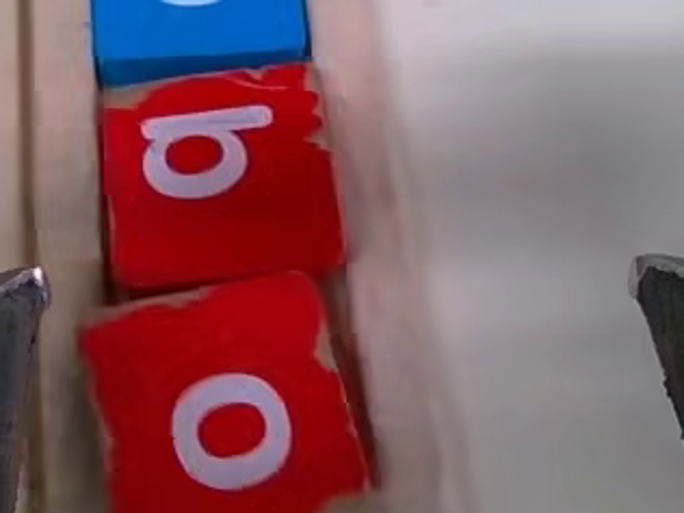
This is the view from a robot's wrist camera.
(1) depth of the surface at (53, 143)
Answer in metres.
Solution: 0.124 metres or so.
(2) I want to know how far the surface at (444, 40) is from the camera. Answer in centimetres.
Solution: Roughly 14.1 centimetres.
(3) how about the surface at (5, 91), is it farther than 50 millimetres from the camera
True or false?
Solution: true
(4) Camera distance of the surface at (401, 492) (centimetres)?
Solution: Estimated at 11.4 centimetres.
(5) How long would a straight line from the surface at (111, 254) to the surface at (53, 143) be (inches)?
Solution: It comes to 1.0 inches.
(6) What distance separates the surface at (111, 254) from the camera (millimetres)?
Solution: Roughly 111 millimetres from the viewpoint.
